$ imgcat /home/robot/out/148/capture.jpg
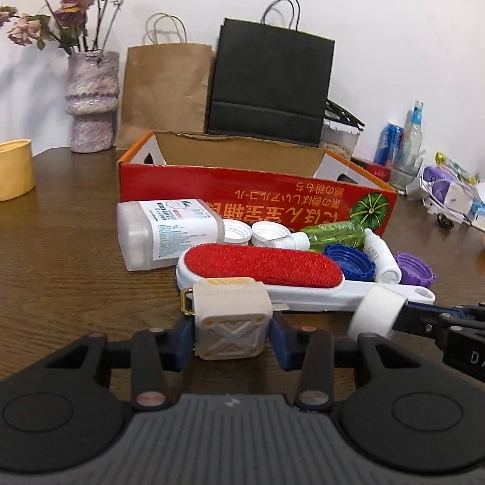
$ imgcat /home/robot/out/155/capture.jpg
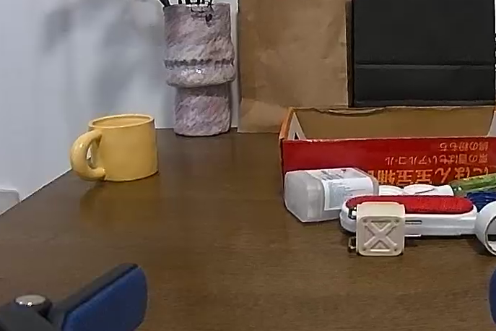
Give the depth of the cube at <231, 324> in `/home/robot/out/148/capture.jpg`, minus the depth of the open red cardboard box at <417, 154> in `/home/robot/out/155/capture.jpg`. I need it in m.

-0.469 m

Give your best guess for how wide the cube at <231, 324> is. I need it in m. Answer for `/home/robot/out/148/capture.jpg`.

0.040 m

